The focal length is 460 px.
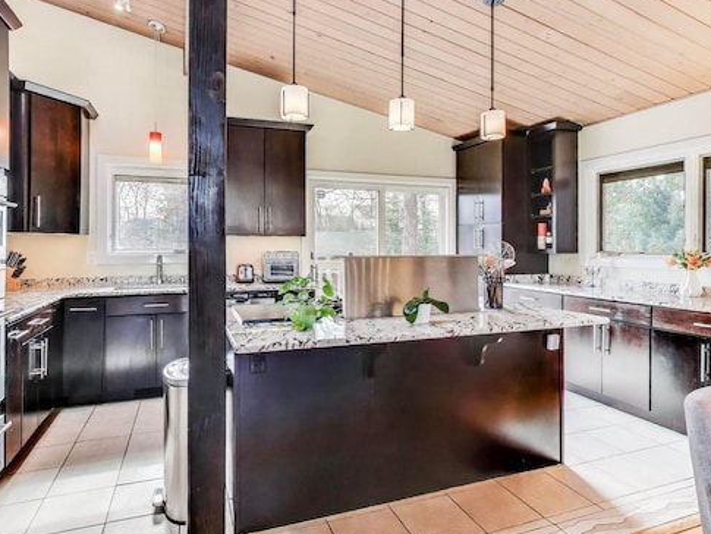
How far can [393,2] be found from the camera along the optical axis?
317 centimetres

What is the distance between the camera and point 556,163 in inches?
179

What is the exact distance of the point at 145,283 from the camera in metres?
4.35

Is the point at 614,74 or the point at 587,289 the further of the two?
the point at 587,289

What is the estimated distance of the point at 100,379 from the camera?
12.4ft

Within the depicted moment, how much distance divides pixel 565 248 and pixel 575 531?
10.0 ft

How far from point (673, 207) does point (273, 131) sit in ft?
12.1

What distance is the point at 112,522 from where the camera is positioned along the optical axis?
2.19m

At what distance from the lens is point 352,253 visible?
5.11 metres

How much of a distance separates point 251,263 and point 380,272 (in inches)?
100

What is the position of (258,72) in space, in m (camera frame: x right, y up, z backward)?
(-1.01, 2.03, -4.75)

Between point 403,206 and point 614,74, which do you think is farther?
point 403,206

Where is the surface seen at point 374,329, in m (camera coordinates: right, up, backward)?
(0.09, -0.29, -2.17)

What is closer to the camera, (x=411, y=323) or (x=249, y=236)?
(x=411, y=323)

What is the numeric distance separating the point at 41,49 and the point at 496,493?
499 cm

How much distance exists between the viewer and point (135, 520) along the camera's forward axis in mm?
2215

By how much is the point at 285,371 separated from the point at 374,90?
341 cm

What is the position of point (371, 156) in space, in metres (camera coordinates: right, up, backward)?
(0.19, 1.27, -5.20)

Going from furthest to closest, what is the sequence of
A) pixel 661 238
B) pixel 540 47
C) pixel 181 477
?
pixel 661 238, pixel 540 47, pixel 181 477

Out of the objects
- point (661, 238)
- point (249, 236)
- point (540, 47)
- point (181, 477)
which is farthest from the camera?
point (249, 236)

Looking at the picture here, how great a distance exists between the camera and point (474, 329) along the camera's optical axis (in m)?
2.22

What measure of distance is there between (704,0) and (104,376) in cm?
489

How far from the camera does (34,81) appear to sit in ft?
13.3
